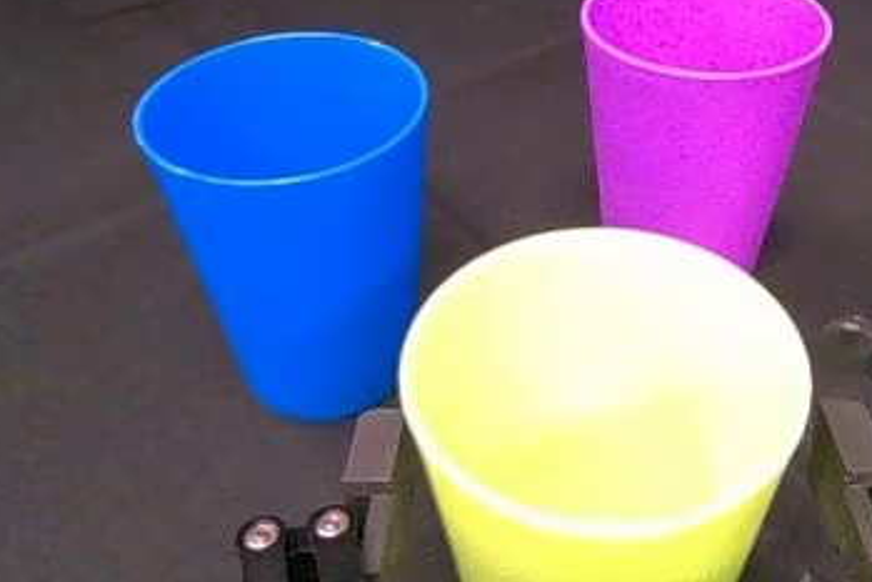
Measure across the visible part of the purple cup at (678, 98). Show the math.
True size ≈ 5.6 cm
Opposite edges: (585, 69), (797, 135)
Size in the image = √((797 - 585)² + (135 - 69)²) = 222 px
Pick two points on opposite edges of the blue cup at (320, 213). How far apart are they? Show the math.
True size ≈ 5.5 cm
Opposite edges: (197, 271), (427, 165)
Size in the image = √((427 - 197)² + (271 - 165)²) = 253 px
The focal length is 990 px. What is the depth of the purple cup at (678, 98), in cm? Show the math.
Distance = focal length × true size / size in the image = 990 × 5.6 / 222 = 25.0 cm
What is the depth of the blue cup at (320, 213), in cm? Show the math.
Distance = focal length × true size / size in the image = 990 × 5.5 / 253 = 21.5 cm
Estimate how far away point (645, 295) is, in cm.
18.2
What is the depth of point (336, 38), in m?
0.24
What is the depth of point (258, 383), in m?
0.24
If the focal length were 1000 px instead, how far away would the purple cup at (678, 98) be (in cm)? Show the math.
Distance = focal length × true size / size in the image = 1000 × 5.6 / 222 = 25.2 cm
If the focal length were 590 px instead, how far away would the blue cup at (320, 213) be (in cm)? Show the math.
Distance = focal length × true size / size in the image = 590 × 5.5 / 253 = 12.8 cm
